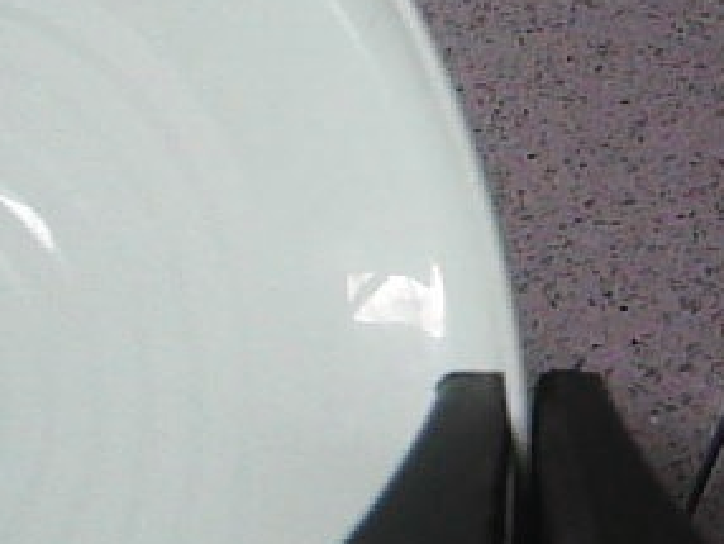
Q1. Camera distance of point 689,471? A rough figure will do.
A1. 11 inches

Q2. Is the gap between the camera and point 302,499 smaller than 8.7 inches?
A2. yep

Q3. Estimate the camera's range to point 112,244. A rough figure will do.
A3. 7 inches

Q4. Depth of point 64,8 from the viewer? A rough figure will do.
A4. 7 inches

Q5. is point 148,514 more distant from the lens than point 550,241
A5. nope

Q6. So how far away from us is point 84,373 in this picture? A rough figure will do.
A6. 7 inches

Q7. Distance from point 64,8 to point 148,514? A rough figure will do.
A7. 3 inches

